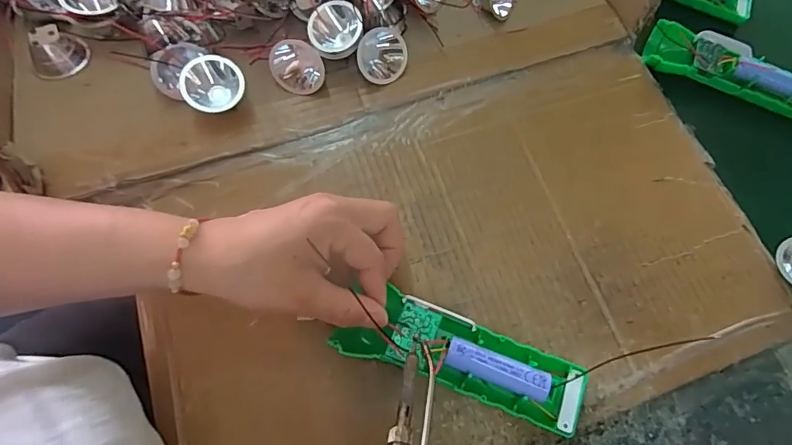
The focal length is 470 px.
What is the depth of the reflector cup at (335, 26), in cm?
39.2
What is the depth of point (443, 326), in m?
0.27
